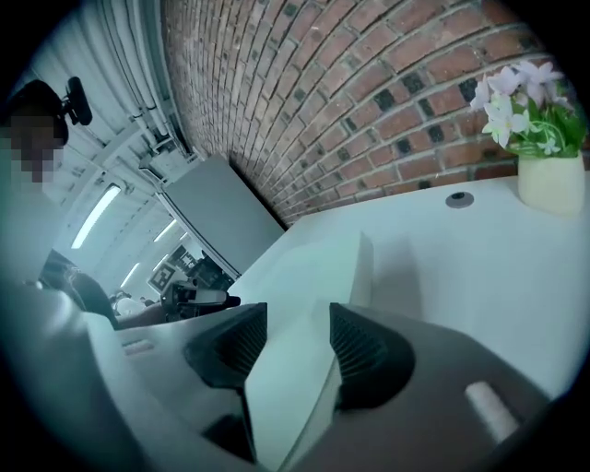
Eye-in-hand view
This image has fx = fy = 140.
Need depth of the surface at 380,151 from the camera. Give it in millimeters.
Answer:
309 mm
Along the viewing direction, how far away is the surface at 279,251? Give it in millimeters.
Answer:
623 mm
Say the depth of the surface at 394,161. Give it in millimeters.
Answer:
301 mm
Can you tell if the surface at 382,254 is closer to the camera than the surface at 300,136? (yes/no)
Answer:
yes
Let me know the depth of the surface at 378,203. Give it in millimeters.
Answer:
378 mm
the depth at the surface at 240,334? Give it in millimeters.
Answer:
67 mm
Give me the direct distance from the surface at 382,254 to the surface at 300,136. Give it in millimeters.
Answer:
479 mm
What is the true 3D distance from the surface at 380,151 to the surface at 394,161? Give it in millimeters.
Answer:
46 mm
